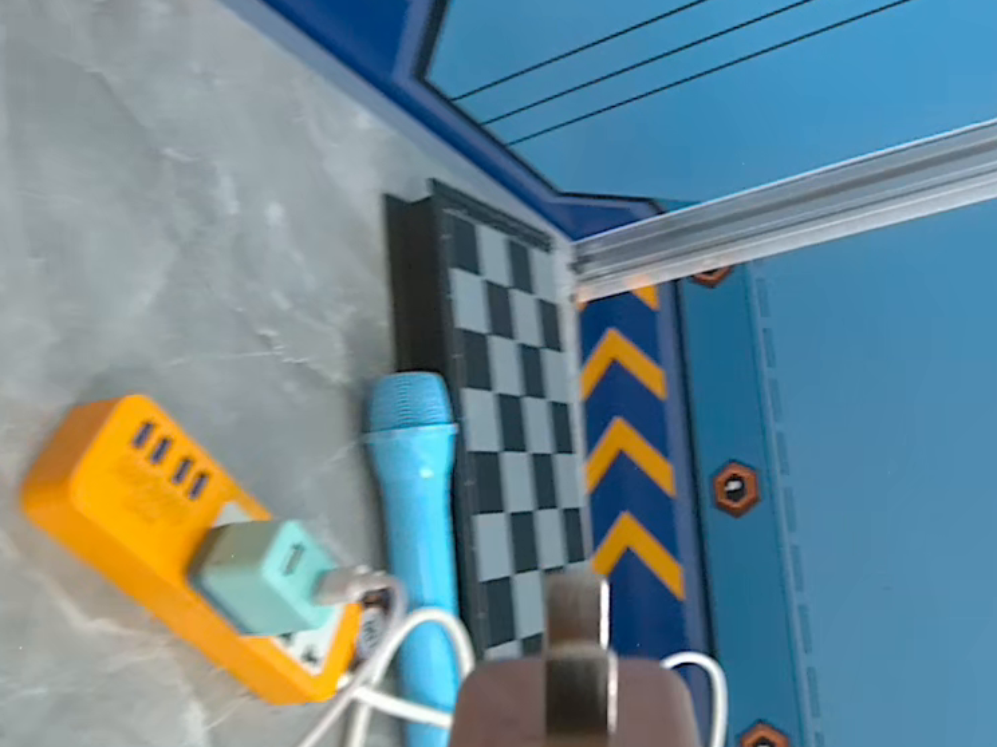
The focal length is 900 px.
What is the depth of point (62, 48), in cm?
38.6
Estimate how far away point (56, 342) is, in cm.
35.9
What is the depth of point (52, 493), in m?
0.326
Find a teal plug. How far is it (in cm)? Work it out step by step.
Position in the image: (267, 573)
Opposite edges: (192, 578), (323, 582)
Span in the image = √((323 − 192)² + (582 − 578)²) = 131 px
Physical span ≈ 5.0 cm
Distance = focal length × physical span ÷ span in the image = 900 × 5.0 ÷ 131 = 34.4 cm
